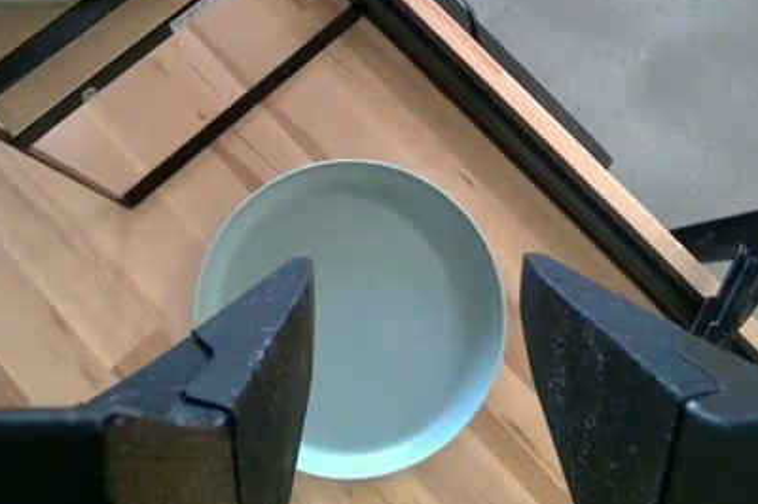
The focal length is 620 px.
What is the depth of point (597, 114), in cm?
135.8
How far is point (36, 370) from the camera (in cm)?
36.6
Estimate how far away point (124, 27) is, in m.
0.244
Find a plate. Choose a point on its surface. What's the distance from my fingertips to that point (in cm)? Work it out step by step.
Where the fingertips would meet: at (423, 282), depth: about 10.9 cm
Plate: at (410, 292), depth: about 39.2 cm
Forward = object depth - fingertip depth = 39.2 - 10.9 = 28.3 cm
Right of the fingertips: about 1.9 cm
Down from the fingertips: about 5.5 cm
Distance = sqrt(forward^2 + right^2 + down^2) = sqrt(28.3^2 + 1.9^2 + 5.5^2) = 28.9 cm
